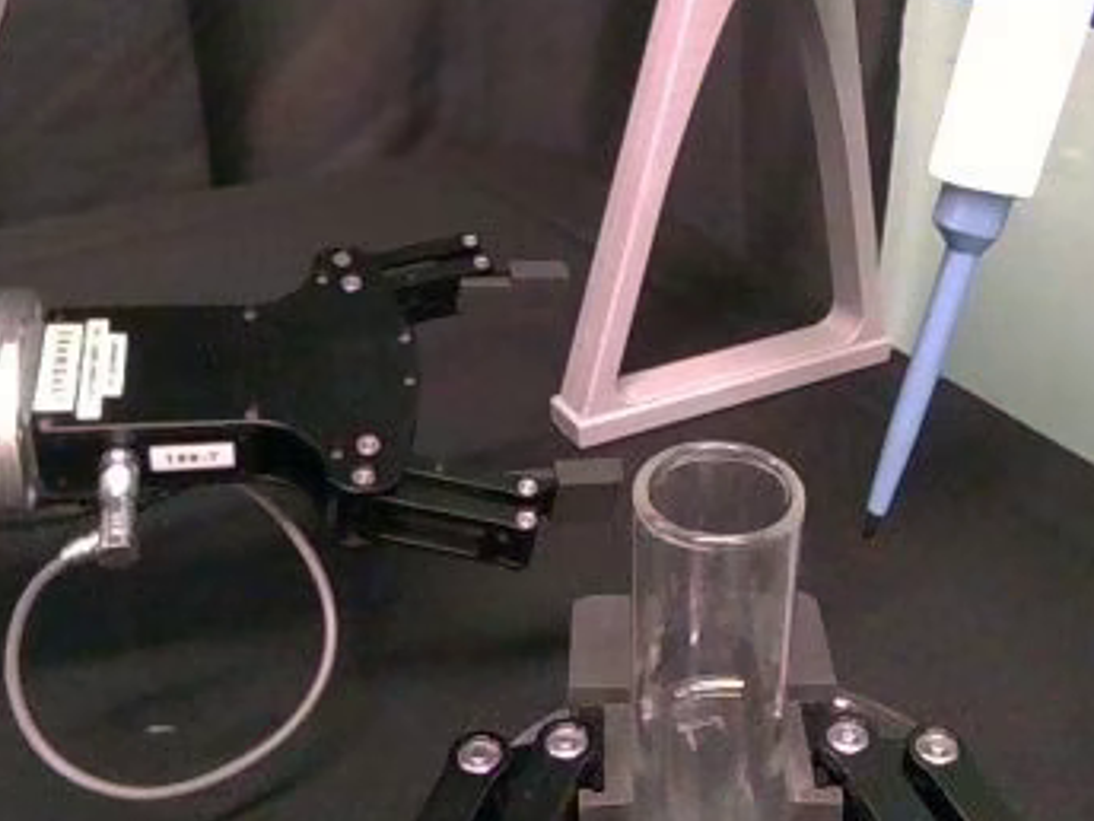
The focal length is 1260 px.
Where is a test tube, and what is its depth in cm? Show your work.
Pixel: (717, 504)
Edges: (634, 666), (787, 666)
Size in pixels = 787 − 634 = 153 px
Real size ≈ 1.6 cm
Depth = focal length × real size / size in pixels = 1260 × 1.6 / 153 = 13.2 cm
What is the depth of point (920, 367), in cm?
35.2
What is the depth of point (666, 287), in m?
0.65
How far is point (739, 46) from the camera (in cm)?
92.9
